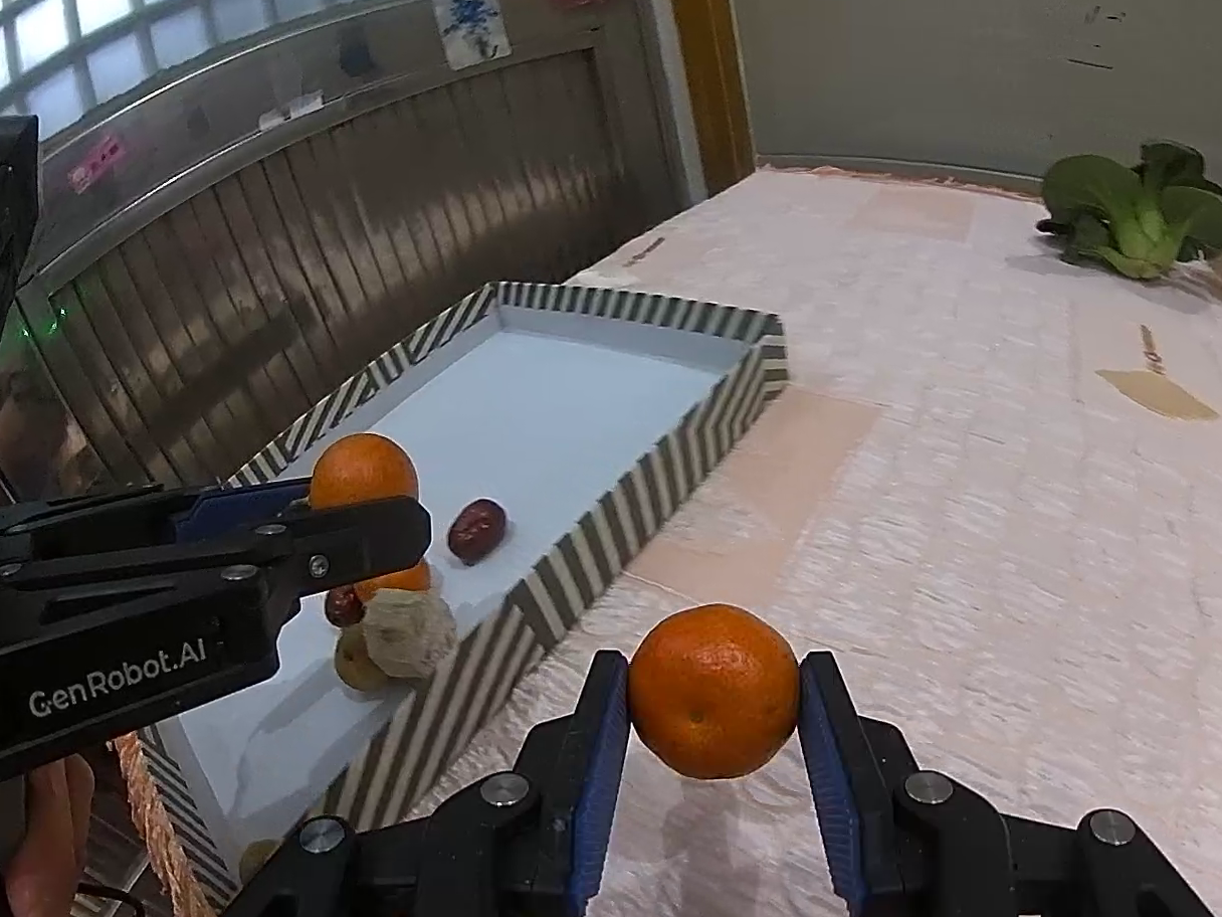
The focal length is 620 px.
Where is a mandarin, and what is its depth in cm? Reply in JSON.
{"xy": [714, 691], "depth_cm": 10.6}
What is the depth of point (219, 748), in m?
0.19
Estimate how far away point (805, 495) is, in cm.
24.8
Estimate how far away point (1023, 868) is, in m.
0.06
